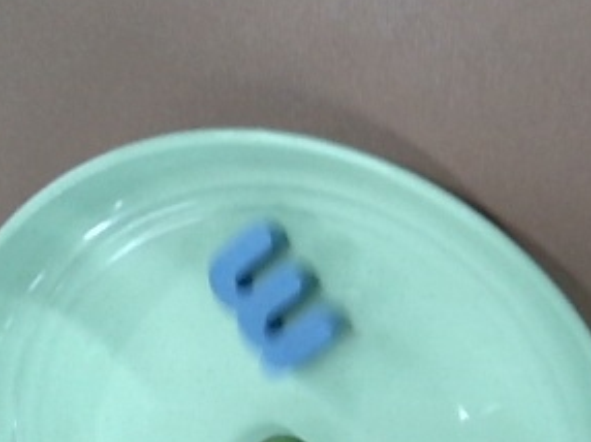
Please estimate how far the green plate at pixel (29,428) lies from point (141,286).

6.1 centimetres.

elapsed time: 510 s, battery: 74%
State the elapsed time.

510 s

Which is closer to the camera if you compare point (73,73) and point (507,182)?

Point (507,182).

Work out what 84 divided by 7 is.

84 divided by 7 is 12.

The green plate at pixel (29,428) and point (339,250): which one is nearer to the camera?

Point (339,250).

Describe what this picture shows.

A blue letter-like piece with three prongs lies on a pale green plate on a brownish surface, with a bit of a dark green object showing at the bottom edge.

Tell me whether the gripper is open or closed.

The gripper isn't visible, so I can't tell.

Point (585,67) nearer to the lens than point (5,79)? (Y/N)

Y.

